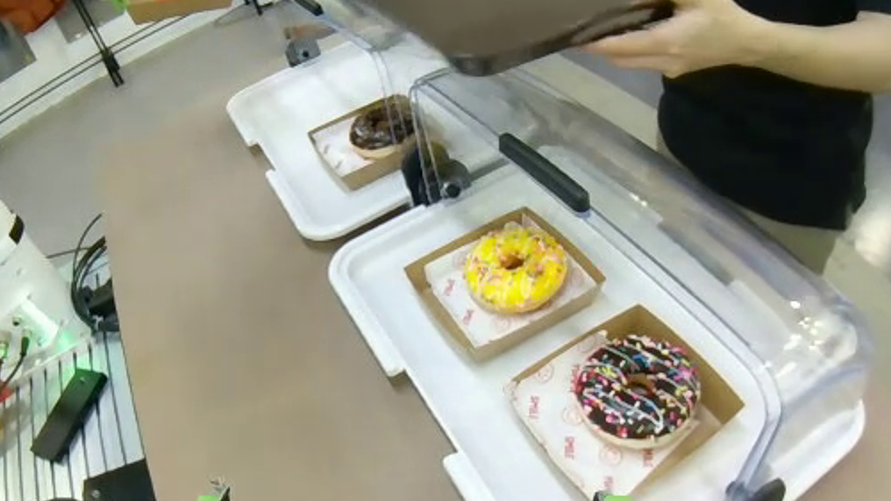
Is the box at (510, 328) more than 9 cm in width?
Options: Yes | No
Yes
